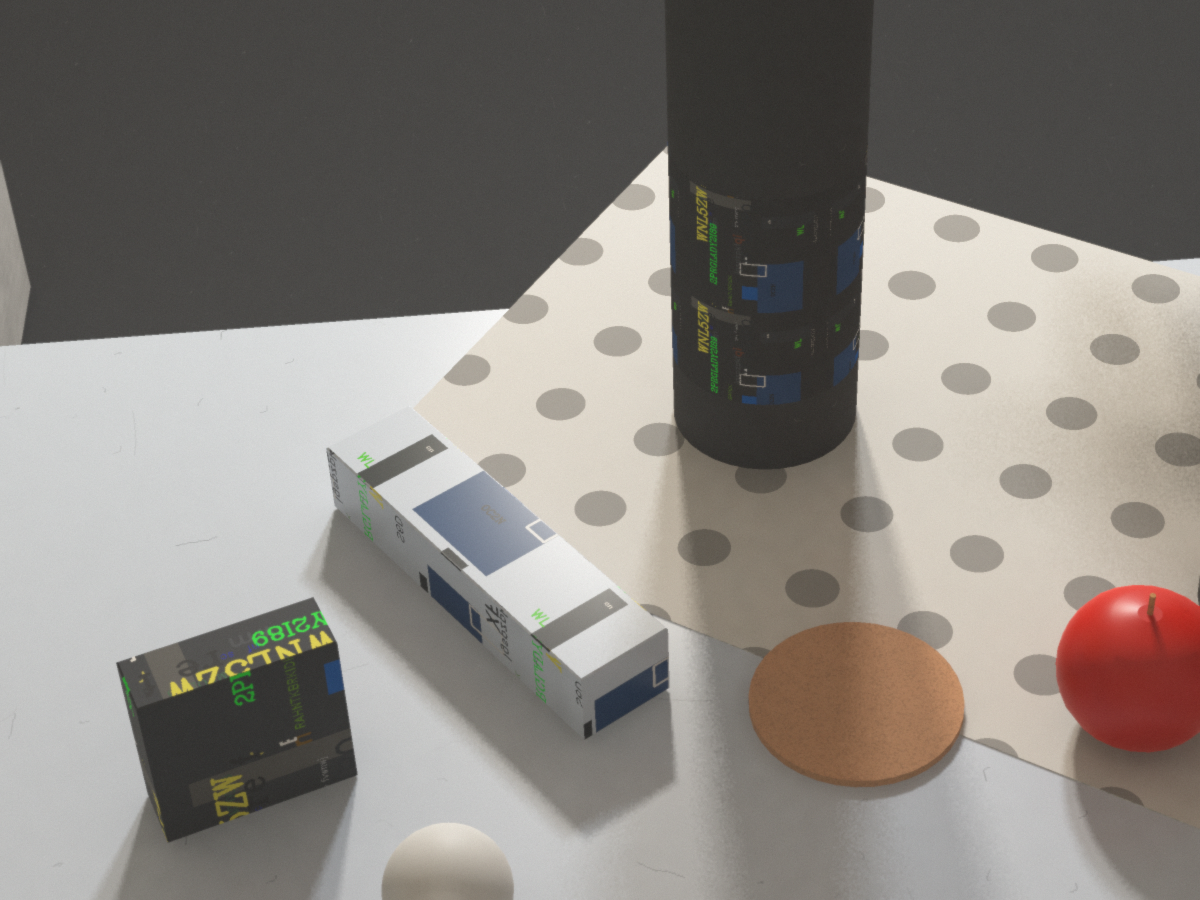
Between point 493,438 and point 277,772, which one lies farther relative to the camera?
point 493,438

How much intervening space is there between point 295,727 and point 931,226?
0.48 m

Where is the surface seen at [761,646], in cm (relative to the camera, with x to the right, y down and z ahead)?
(7.0, 8.5, 107.1)

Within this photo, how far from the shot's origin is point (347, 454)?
111.9 cm

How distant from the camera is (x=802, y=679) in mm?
1050

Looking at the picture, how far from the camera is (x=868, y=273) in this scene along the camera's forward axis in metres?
1.26

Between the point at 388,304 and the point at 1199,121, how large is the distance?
99.2cm

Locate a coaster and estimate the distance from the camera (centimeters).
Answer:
(856,704), 103.8 centimeters

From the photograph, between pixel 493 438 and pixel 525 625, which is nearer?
pixel 525 625

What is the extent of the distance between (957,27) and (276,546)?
6.993 ft

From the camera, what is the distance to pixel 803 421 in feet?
3.74

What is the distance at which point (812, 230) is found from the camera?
3.505 feet

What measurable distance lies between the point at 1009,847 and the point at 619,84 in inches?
84.03

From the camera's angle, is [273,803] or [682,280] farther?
[682,280]

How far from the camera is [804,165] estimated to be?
41.10 inches

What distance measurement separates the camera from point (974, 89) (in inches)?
117.66

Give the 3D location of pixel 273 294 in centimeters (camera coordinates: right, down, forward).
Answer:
(-36.2, -17.2, 273.6)

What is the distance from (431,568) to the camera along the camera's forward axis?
108.5 cm
